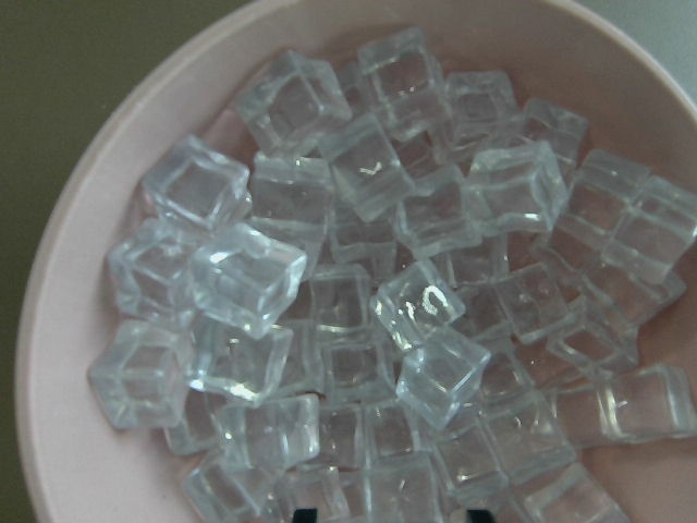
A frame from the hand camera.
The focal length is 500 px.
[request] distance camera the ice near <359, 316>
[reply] 177 mm
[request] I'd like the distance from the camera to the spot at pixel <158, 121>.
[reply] 122 mm
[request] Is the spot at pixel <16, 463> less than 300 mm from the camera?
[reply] yes
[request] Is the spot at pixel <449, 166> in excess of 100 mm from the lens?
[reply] yes
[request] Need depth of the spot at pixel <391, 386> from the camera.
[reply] 175 mm
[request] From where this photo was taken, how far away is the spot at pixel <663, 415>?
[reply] 168 mm
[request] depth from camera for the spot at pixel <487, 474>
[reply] 176 mm
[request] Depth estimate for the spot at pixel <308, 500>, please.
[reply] 172 mm
